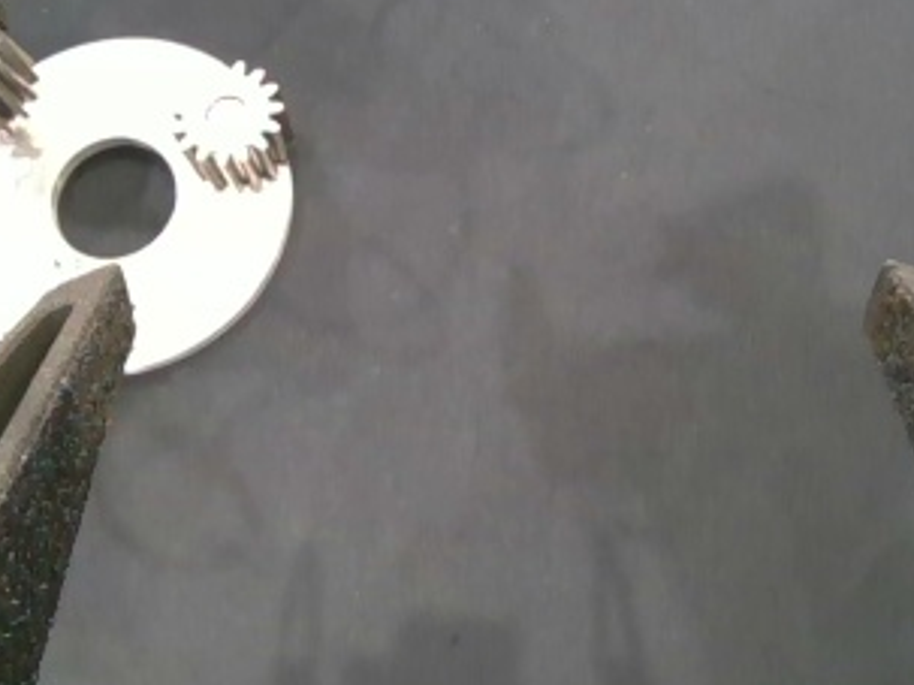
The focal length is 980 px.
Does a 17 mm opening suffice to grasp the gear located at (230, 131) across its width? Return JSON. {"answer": false}
